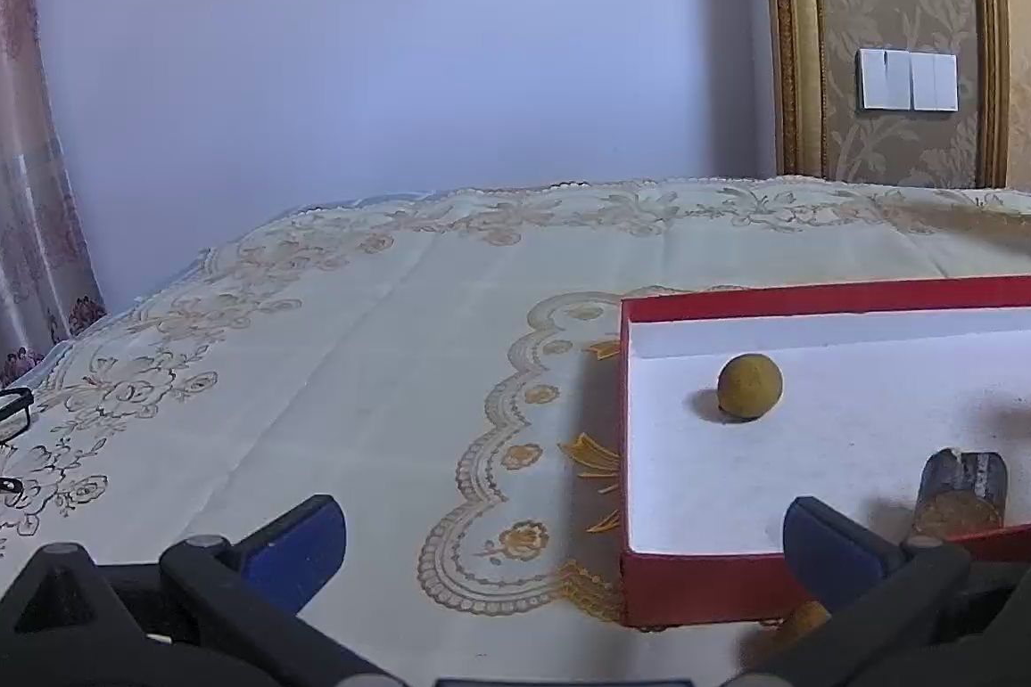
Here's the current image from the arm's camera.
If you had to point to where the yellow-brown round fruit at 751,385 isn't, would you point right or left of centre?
Left.
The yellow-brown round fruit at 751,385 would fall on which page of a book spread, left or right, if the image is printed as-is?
Right.
